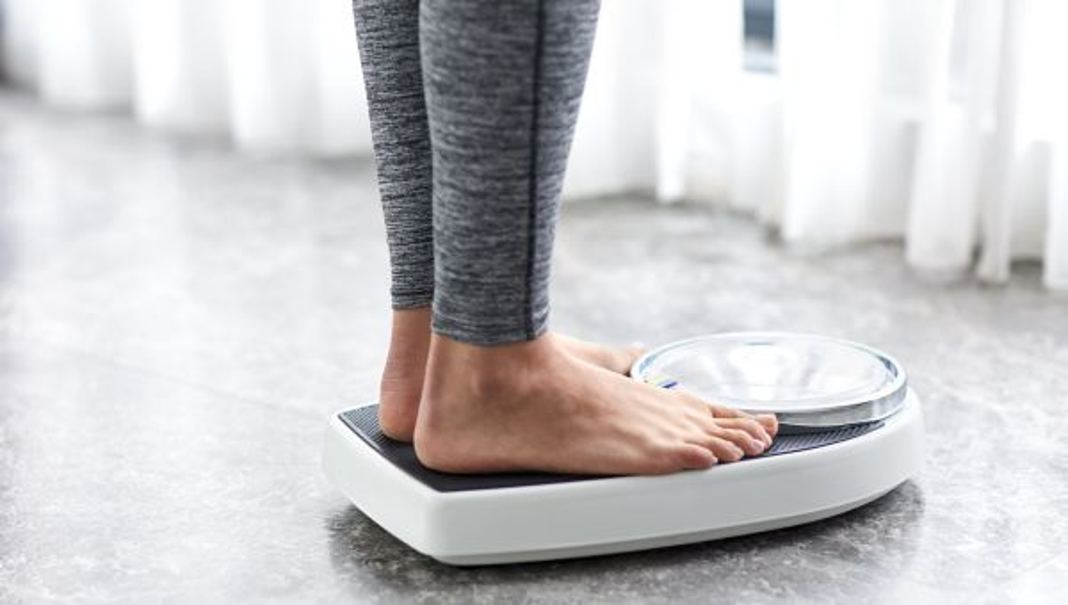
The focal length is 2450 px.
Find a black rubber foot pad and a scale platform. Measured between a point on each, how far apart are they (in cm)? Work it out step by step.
Black rubber foot pad: at (515, 481), depth ≈ 164.9 cm
Scale platform: at (645, 504), depth ≈ 165.5 cm
Gap in the image plane ≈ 8.9 cm
Depth gap = 165.5 − 164.9 = 0.6 cm
Total distance = √(gap in the image plane² + depth gap²) = √(8.9² + 0.6²) = 8.9 cm
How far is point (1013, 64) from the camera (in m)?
2.22
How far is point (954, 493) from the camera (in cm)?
179.6
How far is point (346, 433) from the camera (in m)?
1.74
